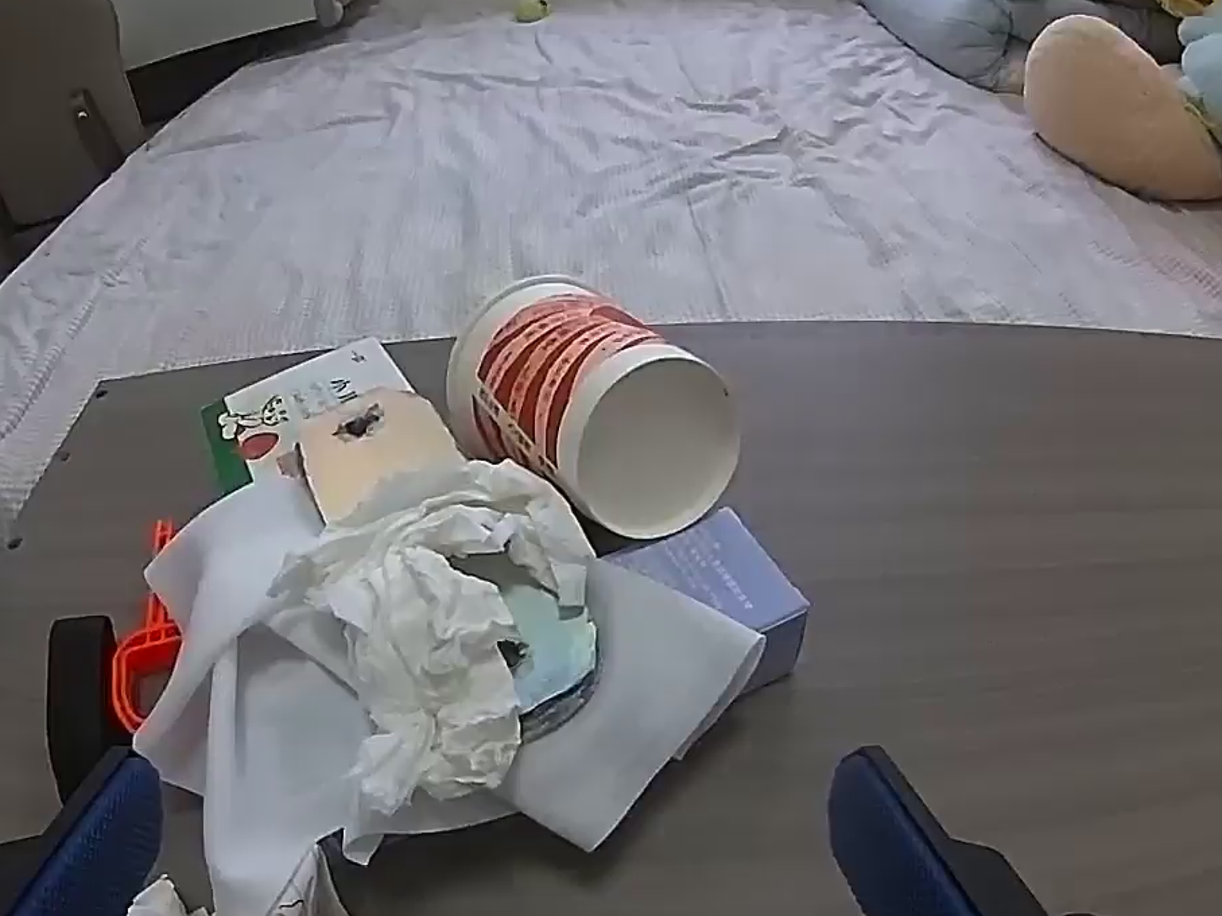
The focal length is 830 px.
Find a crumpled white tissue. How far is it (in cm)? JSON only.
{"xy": [453, 653], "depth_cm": 18.0}
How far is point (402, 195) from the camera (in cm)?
72.4
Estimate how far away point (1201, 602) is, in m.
0.215
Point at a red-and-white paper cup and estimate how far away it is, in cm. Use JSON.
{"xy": [588, 424], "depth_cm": 20.9}
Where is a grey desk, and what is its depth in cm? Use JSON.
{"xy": [1100, 653], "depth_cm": 21.4}
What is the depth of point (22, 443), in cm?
54.8
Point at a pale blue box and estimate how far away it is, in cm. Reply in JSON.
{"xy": [749, 586], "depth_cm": 21.7}
